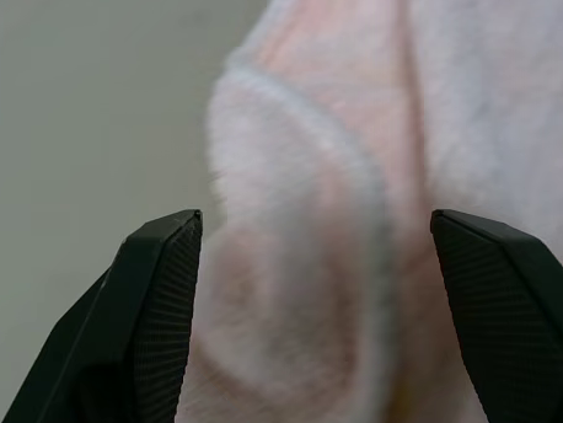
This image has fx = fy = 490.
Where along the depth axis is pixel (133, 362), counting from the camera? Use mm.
63 mm
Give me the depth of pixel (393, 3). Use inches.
6.6 in
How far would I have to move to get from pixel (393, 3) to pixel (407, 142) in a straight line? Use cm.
7.1 cm
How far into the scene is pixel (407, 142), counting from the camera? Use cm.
12.5 cm
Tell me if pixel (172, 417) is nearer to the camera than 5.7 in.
yes
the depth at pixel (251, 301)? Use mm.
110 mm
